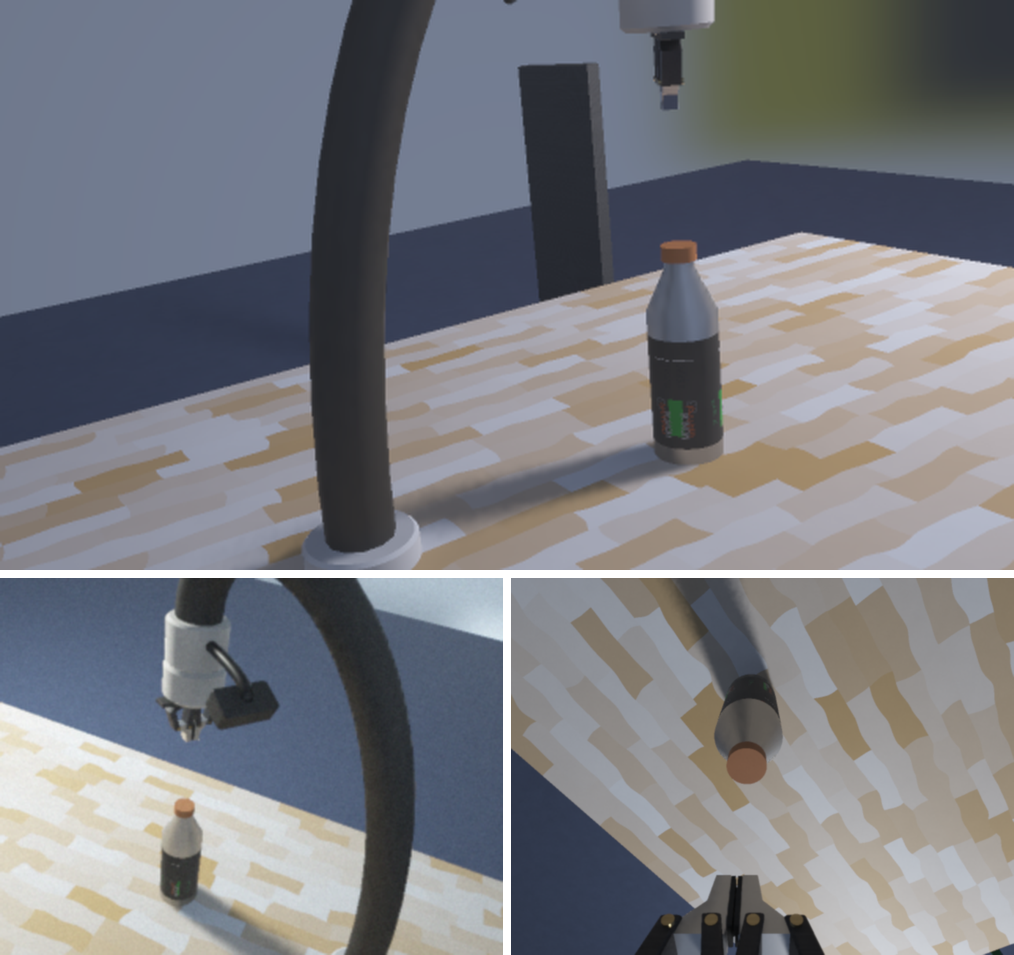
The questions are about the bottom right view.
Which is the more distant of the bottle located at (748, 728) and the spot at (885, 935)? The spot at (885, 935) is further.
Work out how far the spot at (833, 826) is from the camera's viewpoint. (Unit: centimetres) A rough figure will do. 50 cm or so.
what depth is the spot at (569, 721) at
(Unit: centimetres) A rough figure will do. 42 cm from the camera.
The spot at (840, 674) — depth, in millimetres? That's 397 mm.
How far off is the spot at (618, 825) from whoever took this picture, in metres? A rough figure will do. Approximately 0.49 m.
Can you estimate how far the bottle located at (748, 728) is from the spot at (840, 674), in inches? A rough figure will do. It comes to 8 in.
